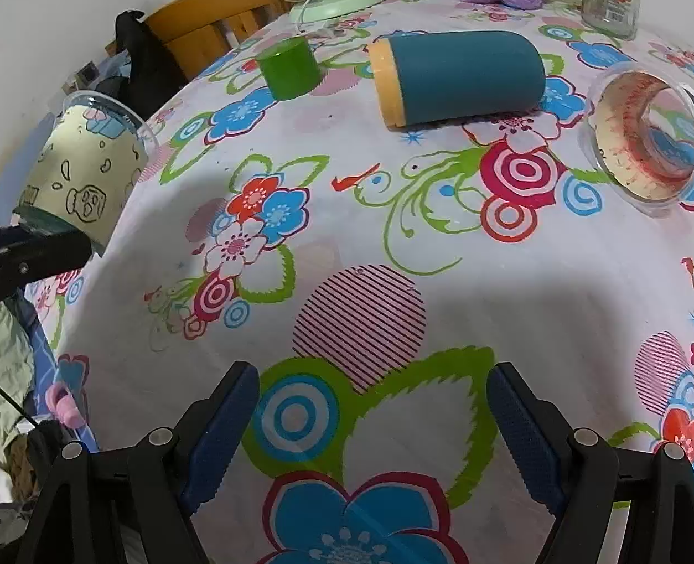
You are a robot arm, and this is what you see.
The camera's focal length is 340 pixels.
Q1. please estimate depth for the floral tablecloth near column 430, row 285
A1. Around 14.9 centimeters.

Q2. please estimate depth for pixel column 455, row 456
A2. Around 11.1 centimeters.

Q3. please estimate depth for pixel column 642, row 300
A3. Around 11.2 centimeters.

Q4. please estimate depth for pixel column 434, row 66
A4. Around 16.3 centimeters.

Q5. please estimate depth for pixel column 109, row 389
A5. Around 17.2 centimeters.

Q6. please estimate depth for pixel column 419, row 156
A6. Around 19.2 centimeters.

